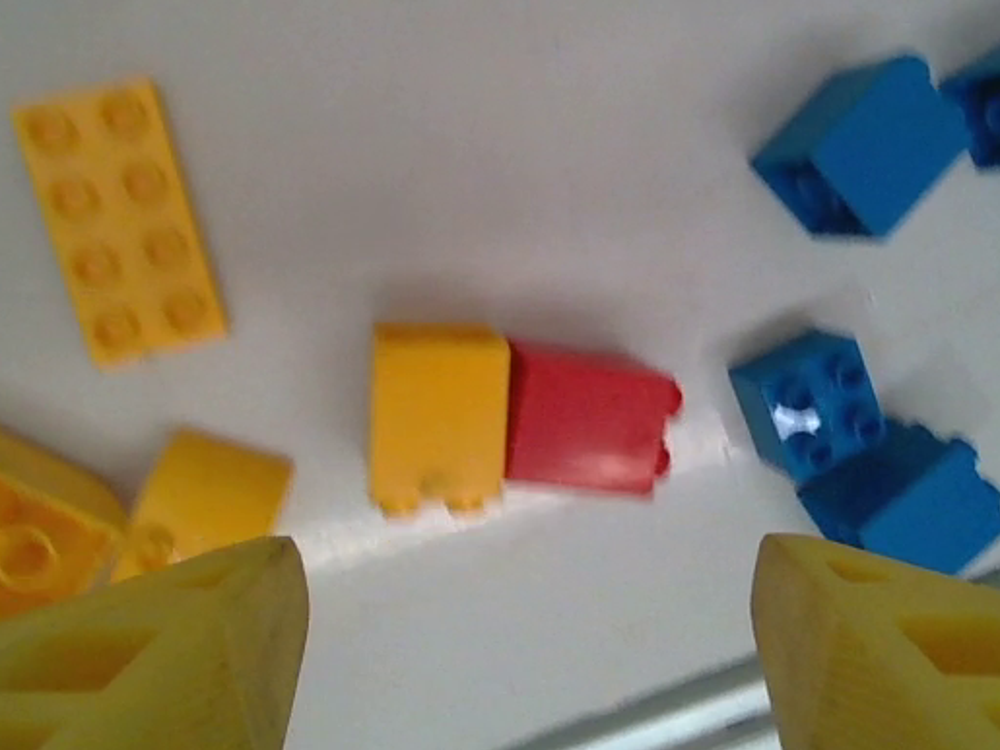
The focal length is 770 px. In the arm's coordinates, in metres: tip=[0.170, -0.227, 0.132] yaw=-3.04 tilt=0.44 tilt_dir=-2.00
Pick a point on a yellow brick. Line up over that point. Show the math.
Yellow brick: pixel (437, 414)
Spot straight below the gripper: (442, 419)
Error right in the picture ≈ -0.001 m
Error up in the picture ≈ 0.001 m
Picture right, in the arm's axes = (cos(yaw), sin(yaw)) = (cos(-3.04), sin(-3.04)) = (-0.995, -0.101)
Picture up, in the arm's axes = (-sin(yaw), cos(yaw)) = (0.101, -0.995)
Move = error right × picture right + error up × picture up = -0.001 × (-0.995, -0.101) + 0.001 × (0.101, -0.995) = (0.001, -0.001) m
New position = tip + move = (0.170, -0.227) + (0.001, -0.001) = (0.171, -0.228) m
Distance to move = √(0.001² + (-0.001)²) = 0.001 m
Already lined up (within 0.02 m)? 0.001 < 0.02, so yes
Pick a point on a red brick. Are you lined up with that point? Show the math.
Red brick: pixel (589, 418)
Spot straight below the gripper: (442, 419)
Error right in the picture ≈ 0.035 m
Error up in the picture ≈ -0.003 m
Picture right, in the arm's axes = (cos(yaw), sin(yaw)) = (cos(-3.04), sin(-3.04)) = (-0.995, -0.101)
Picture up, in the arm's axes = (-sin(yaw), cos(yaw)) = (0.101, -0.995)
Move = error right × picture right + error up × picture up = 0.035 × (-0.995, -0.101) + (-0.003) × (0.101, -0.995) = (-0.035, -0.001) m
New position = tip + move = (0.170, -0.227) + (-0.035, -0.001) = (0.135, -0.228) m
Distance to move = √((-0.035)² + (-0.001)²) = 0.035 m
Lined up (within 0.02 m)? 0.035 ≥ 0.02, so no
